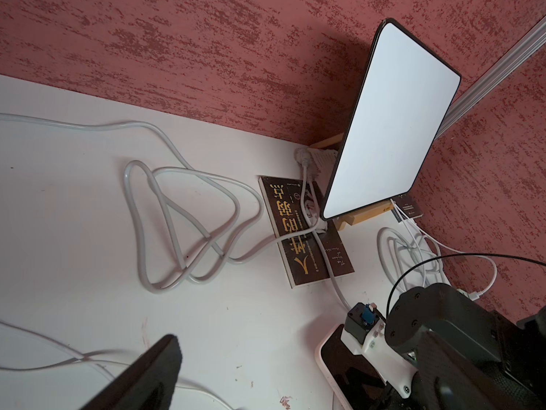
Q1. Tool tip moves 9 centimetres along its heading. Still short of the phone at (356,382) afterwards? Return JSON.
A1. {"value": true}

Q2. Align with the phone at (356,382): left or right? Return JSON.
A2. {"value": "right"}

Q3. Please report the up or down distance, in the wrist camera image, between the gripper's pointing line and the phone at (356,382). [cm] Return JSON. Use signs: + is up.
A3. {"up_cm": -26.0}

